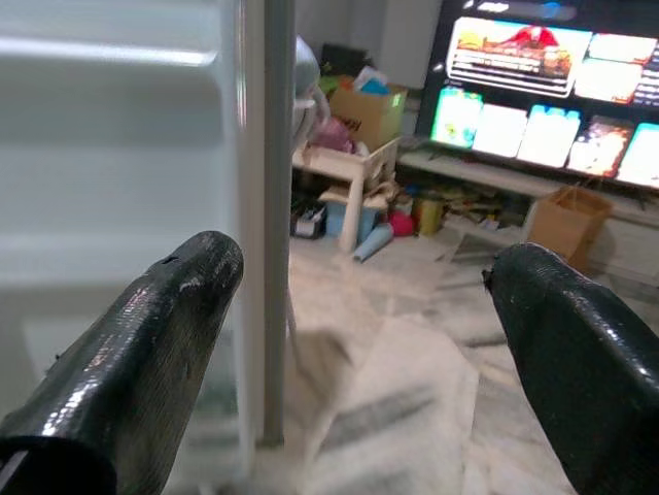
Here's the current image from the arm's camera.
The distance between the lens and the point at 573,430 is seven centimetres.
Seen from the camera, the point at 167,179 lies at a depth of forty-one centimetres.
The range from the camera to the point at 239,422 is fifty-five centimetres.
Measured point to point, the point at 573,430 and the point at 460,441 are one hundred nine centimetres apart.
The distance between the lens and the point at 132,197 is forty-one centimetres.
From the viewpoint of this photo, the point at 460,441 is one hundred two centimetres away.
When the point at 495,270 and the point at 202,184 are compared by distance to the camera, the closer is the point at 495,270.
